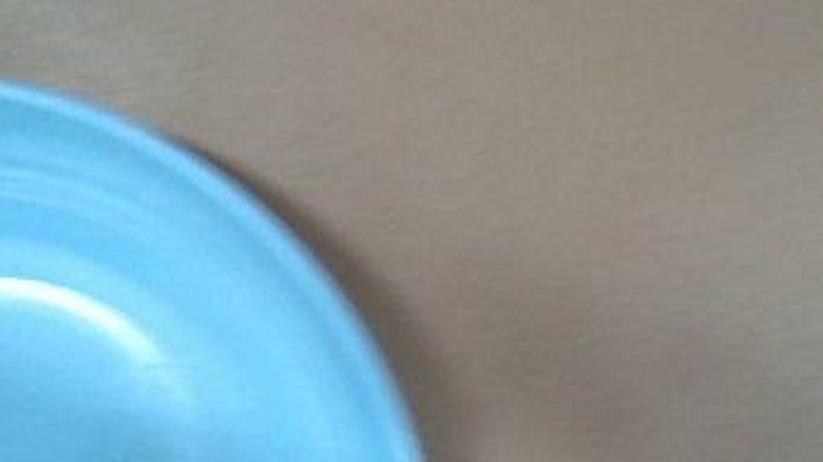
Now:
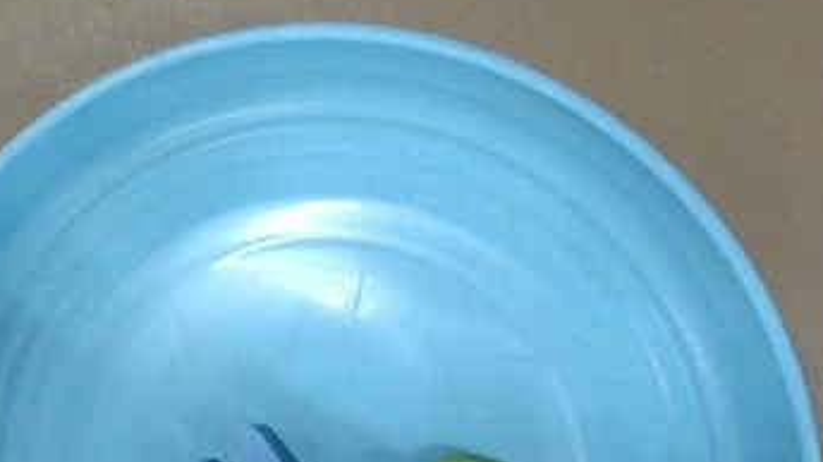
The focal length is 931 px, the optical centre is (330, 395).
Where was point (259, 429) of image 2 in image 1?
out of view
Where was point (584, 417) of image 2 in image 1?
[222, 414]
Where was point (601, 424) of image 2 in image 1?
[238, 418]
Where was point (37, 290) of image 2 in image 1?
out of view
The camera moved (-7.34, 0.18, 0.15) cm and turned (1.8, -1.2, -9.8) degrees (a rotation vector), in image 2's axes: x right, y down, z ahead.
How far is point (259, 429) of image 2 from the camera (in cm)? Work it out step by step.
Same point in image 1: out of view, so can't triangulate
Estimated depth: about 20.7 cm
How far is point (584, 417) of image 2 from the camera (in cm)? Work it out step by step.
Same point in image 1: (222, 414)
Lens distortion: small
Without the rotation = (222, 414) rotated by (-1.8, 1.2, 9.8) degrees = (237, 426)
Shift in x = 237 - 584 = -347 px
Pixels from centre = 237 - 330 = -93 px
Depth = (focal length * move right - pixels from centre * move ahead) / shift = (931 * (-7.34) - (-93) * 0.15) / (-347) = (-6833.54 - (-13.95)) / (-347) = -6819.59 / (-347) = 19.7 cm
